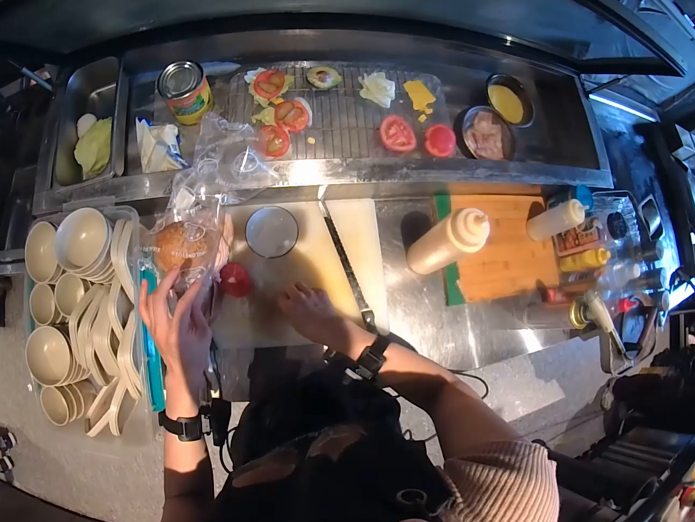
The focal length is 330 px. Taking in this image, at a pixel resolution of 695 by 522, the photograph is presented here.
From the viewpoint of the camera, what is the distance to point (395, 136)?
609mm

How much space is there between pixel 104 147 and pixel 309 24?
1.663 feet

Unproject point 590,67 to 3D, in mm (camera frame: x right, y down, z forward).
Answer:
(755, -573, 666)

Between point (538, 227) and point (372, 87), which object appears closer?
point (372, 87)

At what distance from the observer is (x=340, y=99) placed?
0.63 m

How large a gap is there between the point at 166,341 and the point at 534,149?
3.043 ft

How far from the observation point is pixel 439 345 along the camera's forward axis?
2.118ft

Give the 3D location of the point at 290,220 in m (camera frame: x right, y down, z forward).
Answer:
(-0.107, -0.076, 0.613)

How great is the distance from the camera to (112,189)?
1.605ft

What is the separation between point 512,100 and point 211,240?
2.712 feet

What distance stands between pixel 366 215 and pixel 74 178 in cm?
65.5

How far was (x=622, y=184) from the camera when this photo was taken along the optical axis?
0.85m

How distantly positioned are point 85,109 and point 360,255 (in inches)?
29.64

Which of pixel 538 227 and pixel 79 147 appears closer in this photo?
pixel 79 147

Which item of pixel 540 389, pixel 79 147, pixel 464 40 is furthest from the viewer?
pixel 540 389

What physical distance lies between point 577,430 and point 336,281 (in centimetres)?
186.6

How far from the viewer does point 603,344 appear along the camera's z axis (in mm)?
647

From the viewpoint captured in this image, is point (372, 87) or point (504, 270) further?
point (504, 270)

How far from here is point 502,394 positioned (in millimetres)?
1394

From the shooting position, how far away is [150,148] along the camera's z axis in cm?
54.2

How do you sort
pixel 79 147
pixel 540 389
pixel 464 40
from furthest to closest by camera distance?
pixel 540 389
pixel 464 40
pixel 79 147

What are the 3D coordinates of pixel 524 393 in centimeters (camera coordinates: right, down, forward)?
(90.2, 68.8, 141.1)

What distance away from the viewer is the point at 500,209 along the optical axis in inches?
27.94
